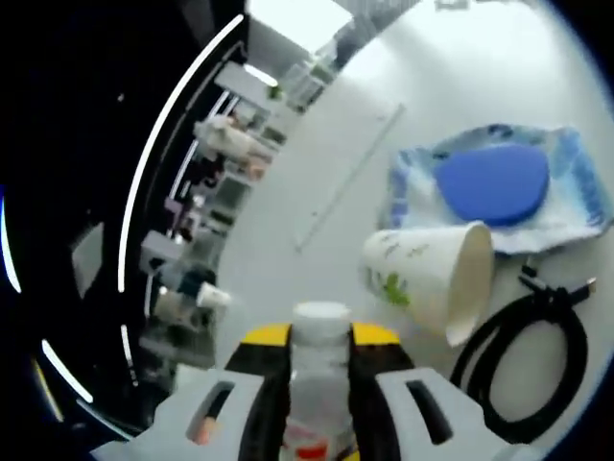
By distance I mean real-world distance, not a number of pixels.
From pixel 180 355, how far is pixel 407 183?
5.623 meters

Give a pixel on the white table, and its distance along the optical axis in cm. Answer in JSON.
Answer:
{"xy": [317, 259], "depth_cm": 27.8}

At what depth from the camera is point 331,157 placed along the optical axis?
37.4cm

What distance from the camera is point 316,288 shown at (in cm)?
25.4

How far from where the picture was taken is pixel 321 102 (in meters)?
0.641

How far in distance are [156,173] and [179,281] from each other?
2877 millimetres

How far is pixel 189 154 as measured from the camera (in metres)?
4.094

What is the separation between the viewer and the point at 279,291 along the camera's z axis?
12.73 inches

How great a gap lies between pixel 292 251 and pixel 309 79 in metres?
2.979

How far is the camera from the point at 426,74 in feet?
0.768

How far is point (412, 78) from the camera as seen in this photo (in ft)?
0.868

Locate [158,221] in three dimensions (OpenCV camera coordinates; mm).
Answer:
(-4264, -349, 4301)

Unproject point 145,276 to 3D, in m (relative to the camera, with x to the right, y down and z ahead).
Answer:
(-4.423, 1.080, 3.808)

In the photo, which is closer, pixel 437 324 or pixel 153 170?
pixel 437 324

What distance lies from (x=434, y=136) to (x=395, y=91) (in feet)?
0.595

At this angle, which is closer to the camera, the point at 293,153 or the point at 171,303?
the point at 293,153

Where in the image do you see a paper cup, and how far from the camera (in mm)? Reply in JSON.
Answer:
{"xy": [432, 277], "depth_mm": 81}

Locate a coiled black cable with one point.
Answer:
[528, 360]

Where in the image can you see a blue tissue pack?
(575,181)

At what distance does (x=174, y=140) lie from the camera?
3558 mm

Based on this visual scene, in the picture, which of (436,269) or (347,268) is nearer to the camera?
(436,269)

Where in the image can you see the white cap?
(318, 315)
